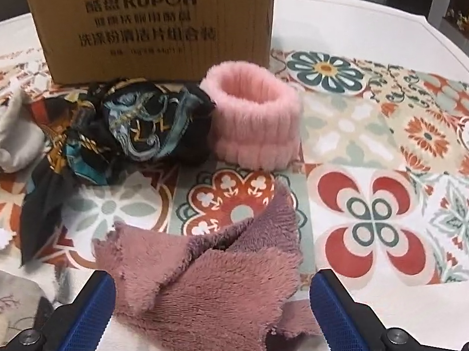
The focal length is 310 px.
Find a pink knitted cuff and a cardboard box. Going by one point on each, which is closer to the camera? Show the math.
Pink knitted cuff: pixel (258, 111), depth ≈ 18.2 cm
Cardboard box: pixel (161, 6), depth ≈ 22.2 cm
Compare the depths: 18.2 < 22.2
Closer to the camera: pink knitted cuff
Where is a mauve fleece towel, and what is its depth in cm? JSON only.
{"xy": [208, 298], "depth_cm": 12.9}
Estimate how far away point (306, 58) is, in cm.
32.4
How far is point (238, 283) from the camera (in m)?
0.125
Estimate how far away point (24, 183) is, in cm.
22.0
